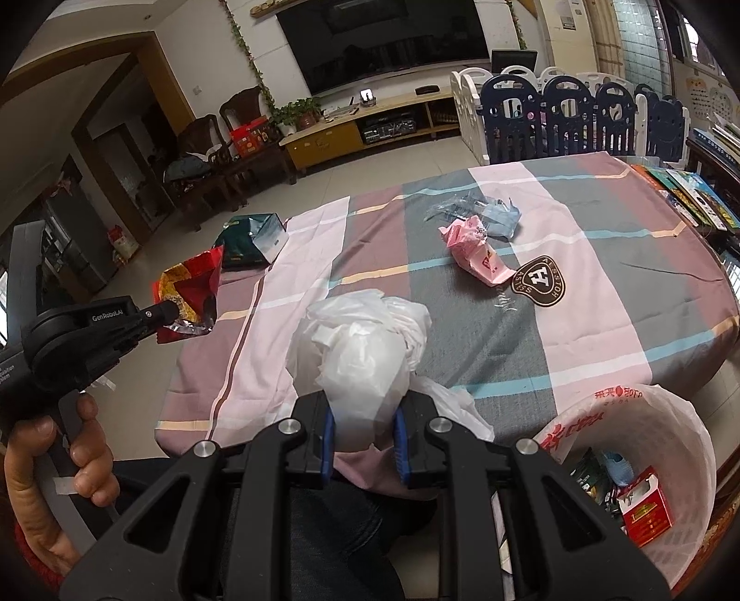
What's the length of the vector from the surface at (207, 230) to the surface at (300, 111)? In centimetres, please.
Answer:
138.3
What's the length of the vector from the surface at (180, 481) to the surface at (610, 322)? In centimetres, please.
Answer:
37.8
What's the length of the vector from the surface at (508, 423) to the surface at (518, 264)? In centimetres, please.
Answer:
21.4
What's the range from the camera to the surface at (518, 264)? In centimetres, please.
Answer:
34.2
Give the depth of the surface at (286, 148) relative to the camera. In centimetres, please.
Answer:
208.4
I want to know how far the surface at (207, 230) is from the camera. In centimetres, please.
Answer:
236.2
